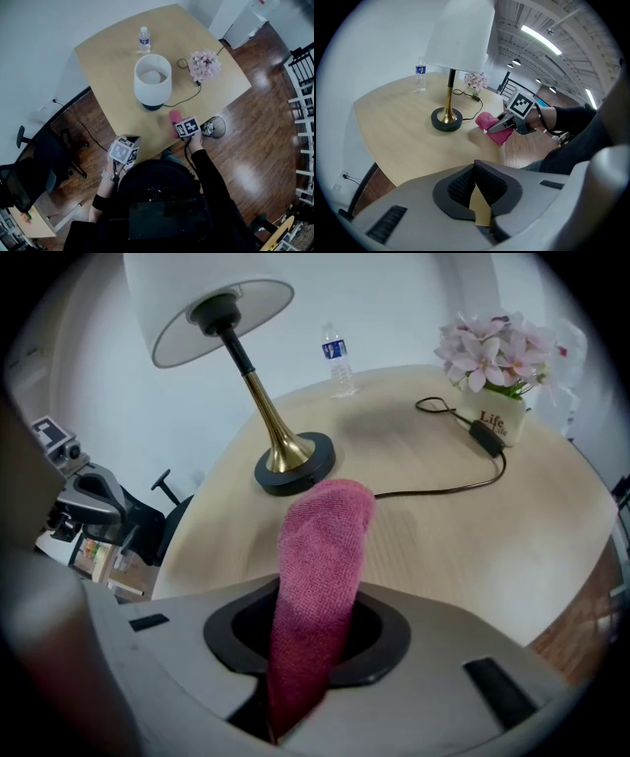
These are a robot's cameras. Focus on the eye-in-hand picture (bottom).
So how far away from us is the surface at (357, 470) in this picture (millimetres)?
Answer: Approximately 191 mm.
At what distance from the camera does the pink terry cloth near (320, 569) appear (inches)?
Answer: Approximately 2.9 in.
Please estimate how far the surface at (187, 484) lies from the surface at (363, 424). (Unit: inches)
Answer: Approximately 66.3 in.
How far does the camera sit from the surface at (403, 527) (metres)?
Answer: Approximately 0.127 m.
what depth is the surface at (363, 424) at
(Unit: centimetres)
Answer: Approximately 25.9 cm.
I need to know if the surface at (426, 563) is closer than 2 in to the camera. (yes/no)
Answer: No.
